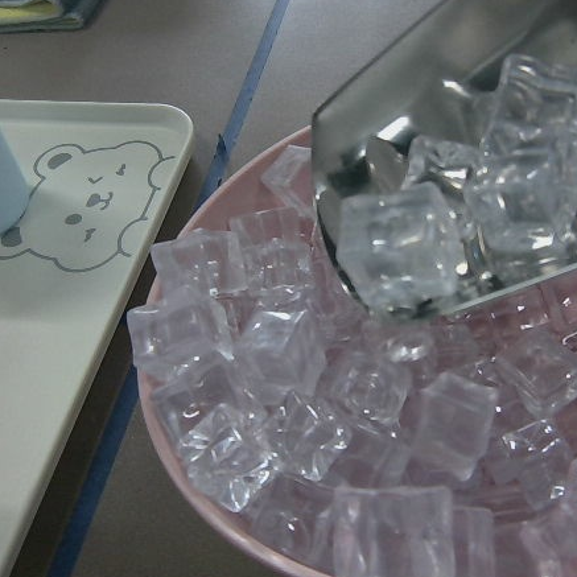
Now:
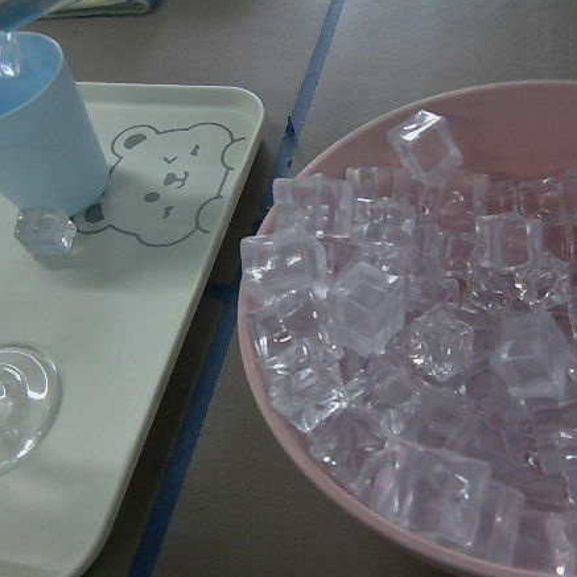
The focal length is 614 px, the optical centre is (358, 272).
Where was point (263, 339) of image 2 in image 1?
moved
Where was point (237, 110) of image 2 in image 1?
[165, 128]
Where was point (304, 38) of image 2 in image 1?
[240, 54]
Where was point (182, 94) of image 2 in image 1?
[111, 112]
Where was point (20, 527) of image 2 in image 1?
out of view
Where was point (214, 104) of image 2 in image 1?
[143, 122]
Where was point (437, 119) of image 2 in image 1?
moved
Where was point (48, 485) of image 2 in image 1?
out of view
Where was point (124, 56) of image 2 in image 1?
[54, 72]
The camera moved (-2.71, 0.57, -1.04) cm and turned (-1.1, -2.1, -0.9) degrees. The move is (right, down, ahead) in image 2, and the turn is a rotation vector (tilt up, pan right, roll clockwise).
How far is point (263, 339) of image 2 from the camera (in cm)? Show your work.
Same point in image 1: it moved, so can't triangulate
Estimated depth ≈ 20.1 cm
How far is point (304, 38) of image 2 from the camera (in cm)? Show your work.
Same point in image 1: (240, 54)
Lens distortion: small
With the camera's turn undone = (240, 54) rotated by (1.1, 2.1, 0.9) degrees = (266, 40)
Shift in x = 266 - 304 = -38 px
Pixels from centre = 266 - 358 = -92 px
Depth = (focal length · move right - pixels from centre · move ahead) / shift = (614 · (-2.71) - (-92) · (-1.04)) / (-38) = (-1663.94 - 95.68) / (-38) = -1759.62 / (-38) = 46.3 cm
